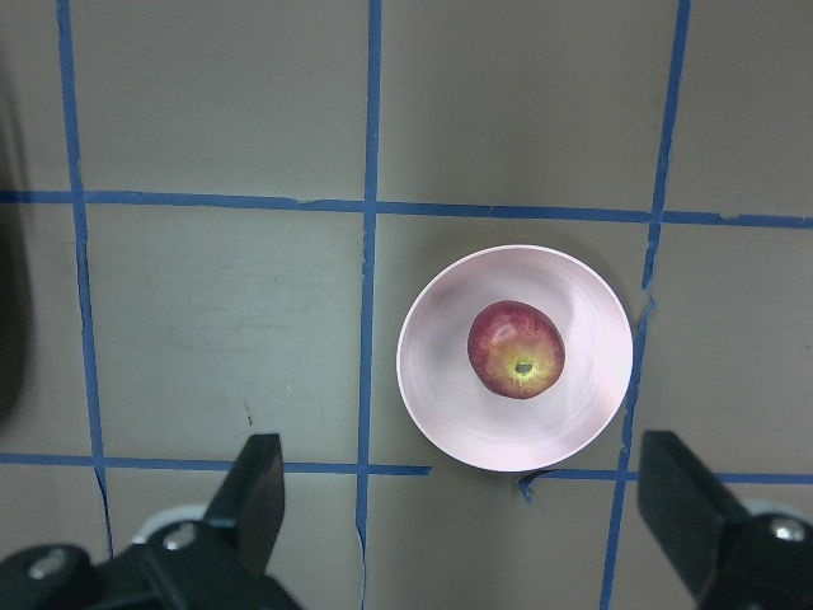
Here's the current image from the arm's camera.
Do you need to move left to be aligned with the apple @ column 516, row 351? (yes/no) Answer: no
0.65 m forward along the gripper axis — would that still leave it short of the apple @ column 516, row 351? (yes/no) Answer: no
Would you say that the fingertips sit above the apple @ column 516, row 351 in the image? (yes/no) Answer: no
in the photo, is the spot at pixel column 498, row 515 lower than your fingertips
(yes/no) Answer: yes
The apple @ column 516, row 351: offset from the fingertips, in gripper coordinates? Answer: right by 0.055 m / down by 0.054 m / forward by 0.274 m
